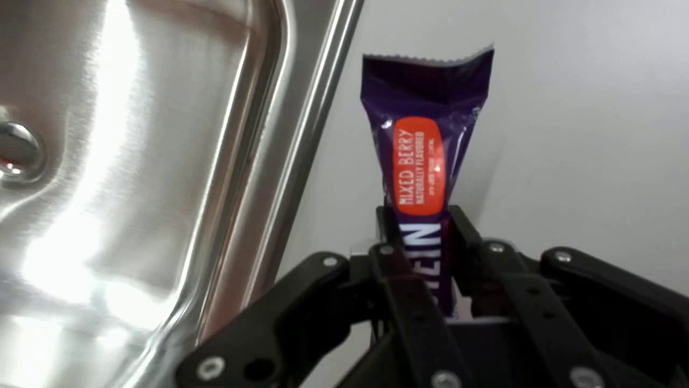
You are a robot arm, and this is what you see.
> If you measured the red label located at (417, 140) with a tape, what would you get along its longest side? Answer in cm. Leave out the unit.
3.7
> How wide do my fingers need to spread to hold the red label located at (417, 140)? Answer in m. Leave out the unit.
0.019
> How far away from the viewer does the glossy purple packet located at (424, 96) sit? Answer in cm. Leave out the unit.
14.7
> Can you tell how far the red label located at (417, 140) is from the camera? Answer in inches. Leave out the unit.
5.8
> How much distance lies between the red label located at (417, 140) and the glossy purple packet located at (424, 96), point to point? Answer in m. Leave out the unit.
0.017
